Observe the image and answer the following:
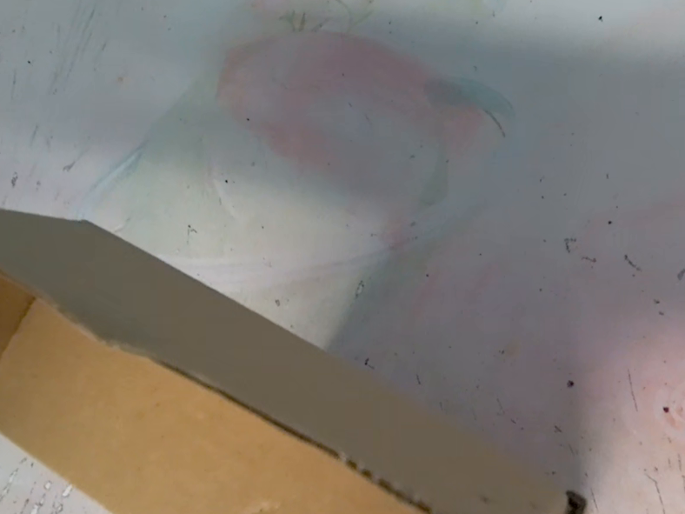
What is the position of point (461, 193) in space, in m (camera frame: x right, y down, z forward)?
(0.063, -0.029, 0.303)

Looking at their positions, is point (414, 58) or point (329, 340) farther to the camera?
point (414, 58)

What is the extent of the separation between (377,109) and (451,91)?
0.042m

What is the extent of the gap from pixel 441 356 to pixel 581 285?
0.074 meters

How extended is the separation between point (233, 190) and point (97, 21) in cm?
16.2

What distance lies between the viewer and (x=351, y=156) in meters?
0.338

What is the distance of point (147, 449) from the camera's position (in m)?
0.146

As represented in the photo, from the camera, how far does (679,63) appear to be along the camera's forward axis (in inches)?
10.79

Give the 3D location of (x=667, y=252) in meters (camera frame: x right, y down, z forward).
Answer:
(0.149, -0.003, 0.249)

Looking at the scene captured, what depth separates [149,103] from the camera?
412 mm

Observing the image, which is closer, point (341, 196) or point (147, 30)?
point (341, 196)

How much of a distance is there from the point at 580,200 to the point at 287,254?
0.158 metres

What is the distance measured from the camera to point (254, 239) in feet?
1.148

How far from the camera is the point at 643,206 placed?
0.261 m

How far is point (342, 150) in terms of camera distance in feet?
1.124

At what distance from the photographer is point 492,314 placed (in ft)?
0.909

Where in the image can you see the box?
[255,484]

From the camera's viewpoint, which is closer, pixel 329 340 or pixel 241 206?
pixel 329 340
